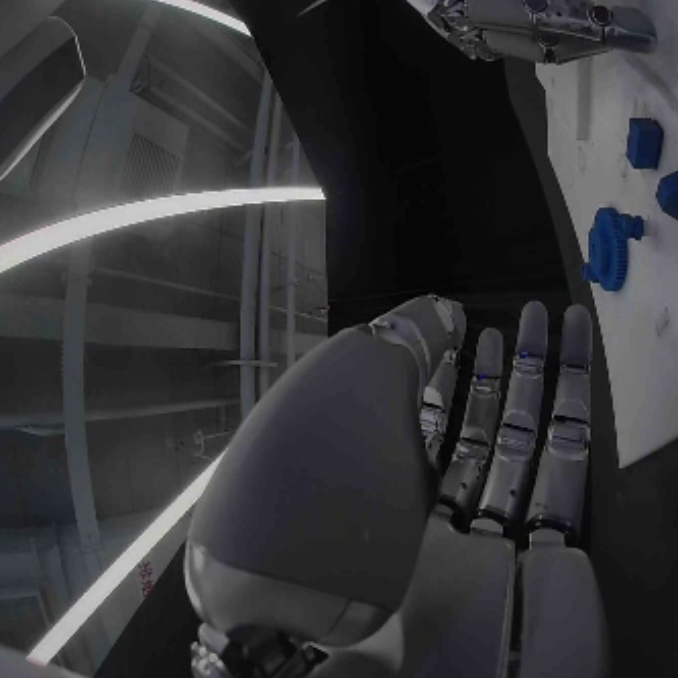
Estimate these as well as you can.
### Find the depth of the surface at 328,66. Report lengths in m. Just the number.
1.03

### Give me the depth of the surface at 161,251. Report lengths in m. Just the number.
2.03

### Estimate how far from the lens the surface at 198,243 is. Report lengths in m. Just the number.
2.25

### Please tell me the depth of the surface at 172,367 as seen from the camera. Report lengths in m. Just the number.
2.07

